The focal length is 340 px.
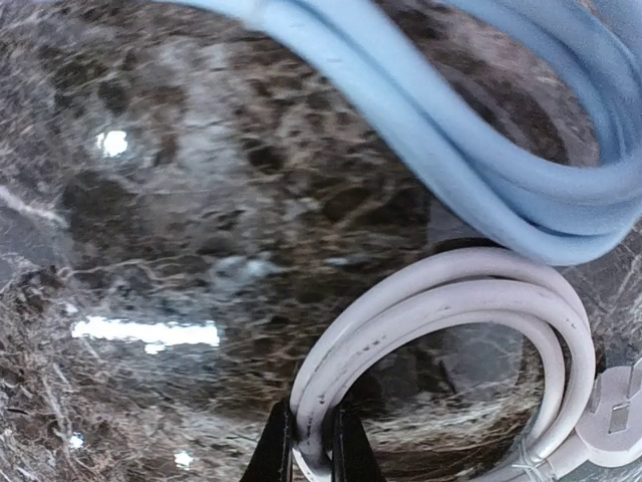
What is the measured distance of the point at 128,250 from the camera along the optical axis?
0.080 meters

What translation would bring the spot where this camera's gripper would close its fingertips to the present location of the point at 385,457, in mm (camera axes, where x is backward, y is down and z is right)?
(-9, 23, 26)

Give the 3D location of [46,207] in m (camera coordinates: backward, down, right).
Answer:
(-0.076, -0.010, -0.074)

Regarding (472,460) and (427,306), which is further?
(472,460)

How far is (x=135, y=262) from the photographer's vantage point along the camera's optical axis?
8.1 centimetres

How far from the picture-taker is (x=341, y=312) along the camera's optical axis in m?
0.085

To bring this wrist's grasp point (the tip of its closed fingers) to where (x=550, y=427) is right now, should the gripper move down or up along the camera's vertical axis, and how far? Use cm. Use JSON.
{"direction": "down", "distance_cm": 1.8}

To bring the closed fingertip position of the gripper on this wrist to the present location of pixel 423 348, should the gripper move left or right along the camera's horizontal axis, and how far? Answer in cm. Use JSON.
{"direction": "right", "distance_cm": 3.1}

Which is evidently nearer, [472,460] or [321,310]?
[321,310]

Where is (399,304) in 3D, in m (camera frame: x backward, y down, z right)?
(-0.078, 0.015, 0.021)

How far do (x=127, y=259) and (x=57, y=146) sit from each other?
0.120 ft

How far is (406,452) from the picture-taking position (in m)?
0.102

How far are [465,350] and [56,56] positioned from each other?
140mm

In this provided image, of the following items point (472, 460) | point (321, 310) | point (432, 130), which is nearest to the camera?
point (432, 130)

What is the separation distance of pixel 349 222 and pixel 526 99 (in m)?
0.055

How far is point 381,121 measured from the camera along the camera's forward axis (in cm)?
6.6

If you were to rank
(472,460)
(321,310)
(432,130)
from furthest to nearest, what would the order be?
1. (472,460)
2. (321,310)
3. (432,130)

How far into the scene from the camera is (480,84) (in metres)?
0.069

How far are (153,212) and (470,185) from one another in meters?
0.073

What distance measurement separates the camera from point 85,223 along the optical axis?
0.254ft

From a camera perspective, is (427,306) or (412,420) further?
(412,420)

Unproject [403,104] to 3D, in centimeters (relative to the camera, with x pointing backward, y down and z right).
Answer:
(-6.3, -2.7, 1.8)

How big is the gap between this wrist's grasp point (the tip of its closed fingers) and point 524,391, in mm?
74

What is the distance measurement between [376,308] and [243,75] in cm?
6.1

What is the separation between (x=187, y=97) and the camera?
0.229ft

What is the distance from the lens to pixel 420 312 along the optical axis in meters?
0.076
